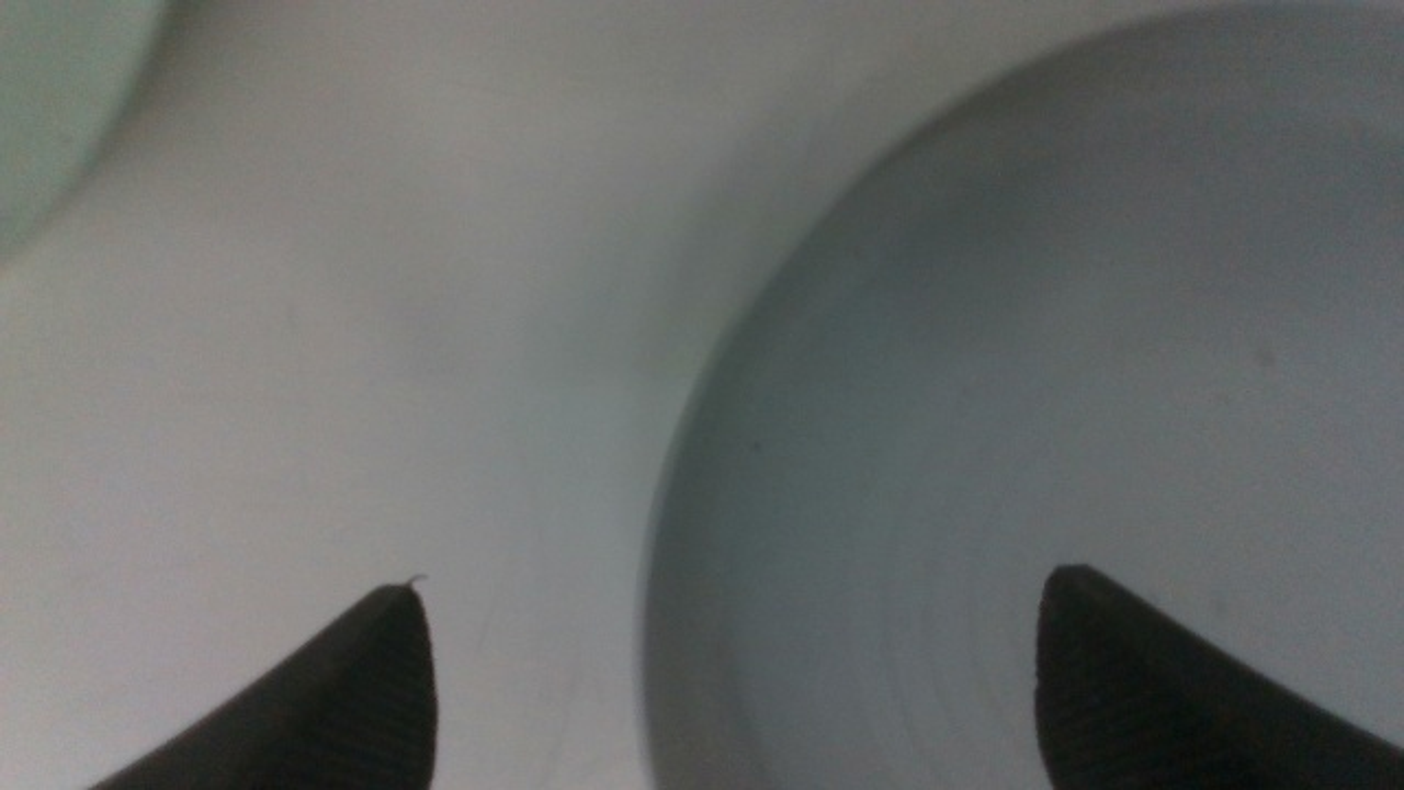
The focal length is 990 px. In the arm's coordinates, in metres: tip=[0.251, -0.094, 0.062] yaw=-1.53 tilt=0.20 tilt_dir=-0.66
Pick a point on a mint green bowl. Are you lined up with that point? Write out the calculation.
Mint green bowl: at (62, 88)
Where the gripper would land: (686, 514)
Gap right in the picture ≈ -0.089 m
Gap up in the picture ≈ 0.072 m
Picture right, in the arm's axes = (cos(yaw), sin(yaw)) = (cos(-1.53), sin(-1.53)) = (0.041, -0.999)
Picture up, in the arm's axes = (-sin(yaw), cos(yaw)) = (0.999, 0.041)
Move = gap right × picture right + gap up × picture up = -0.089 × (0.041, -0.999) + 0.072 × (0.999, 0.041) = (0.068, 0.092) m
Target = tip + move = (0.251, -0.094) + (0.068, 0.092) = (0.319, -0.002) m
Distance to move = √(0.068² + 0.092²) = 0.114 m
Lined up (within 0.02 m)? 0.114 ≥ 0.02, so no
